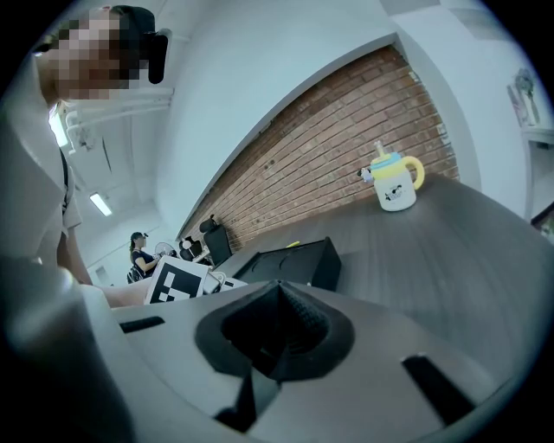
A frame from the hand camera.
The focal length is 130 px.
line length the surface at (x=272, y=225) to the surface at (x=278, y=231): 0.323 m.
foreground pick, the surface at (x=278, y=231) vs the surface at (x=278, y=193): The surface at (x=278, y=231).
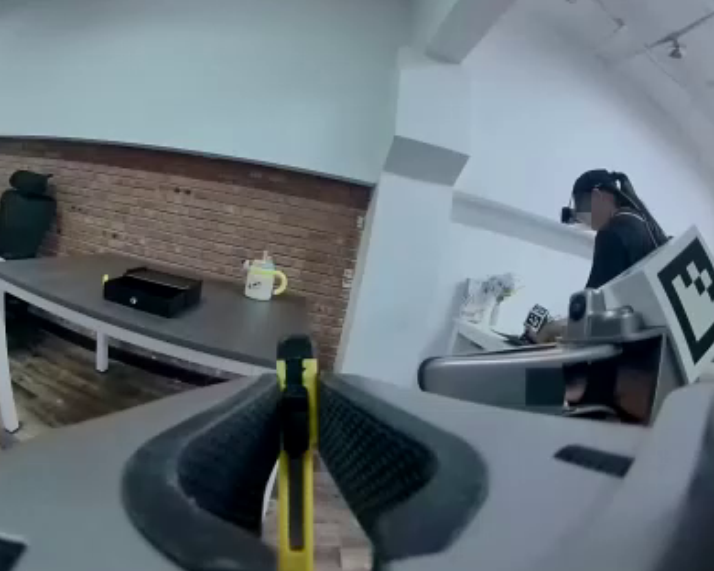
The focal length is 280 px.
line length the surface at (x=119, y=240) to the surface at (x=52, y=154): 0.917 m.
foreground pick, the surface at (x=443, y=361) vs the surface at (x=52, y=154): The surface at (x=443, y=361).
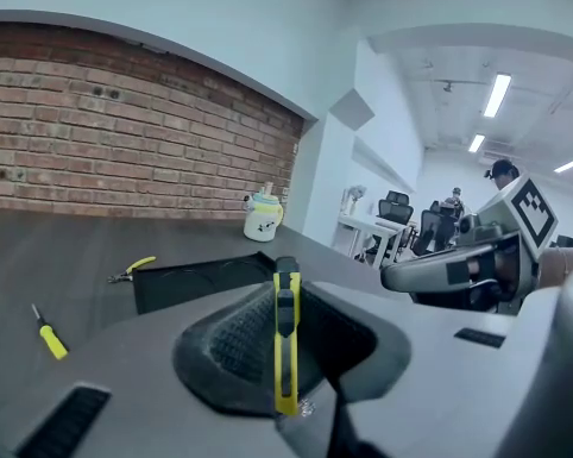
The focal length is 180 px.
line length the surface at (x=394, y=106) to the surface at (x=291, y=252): 2.478 m.
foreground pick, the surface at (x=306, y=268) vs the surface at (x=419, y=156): The surface at (x=306, y=268).
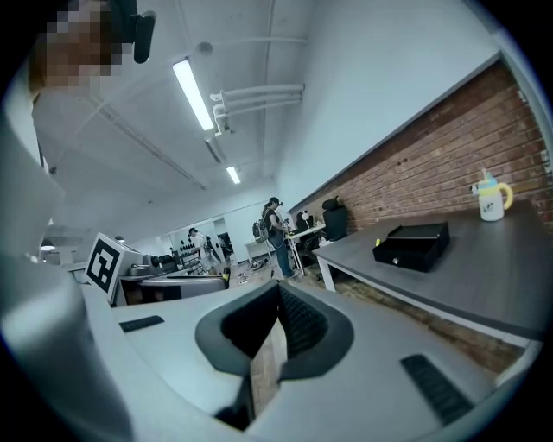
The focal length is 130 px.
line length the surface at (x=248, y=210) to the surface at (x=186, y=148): 2.936 m.
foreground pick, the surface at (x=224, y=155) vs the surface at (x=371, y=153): The surface at (x=371, y=153).
